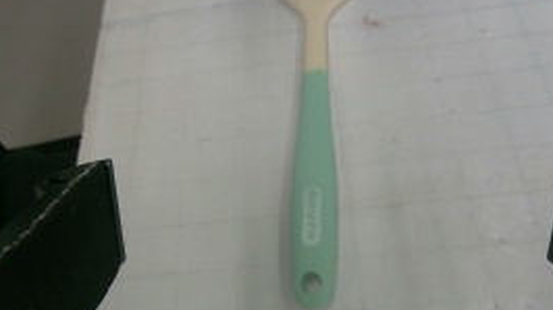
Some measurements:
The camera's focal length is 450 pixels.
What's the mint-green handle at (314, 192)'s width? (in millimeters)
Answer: 17 mm.
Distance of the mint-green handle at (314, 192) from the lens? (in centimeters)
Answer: 18.8 cm.
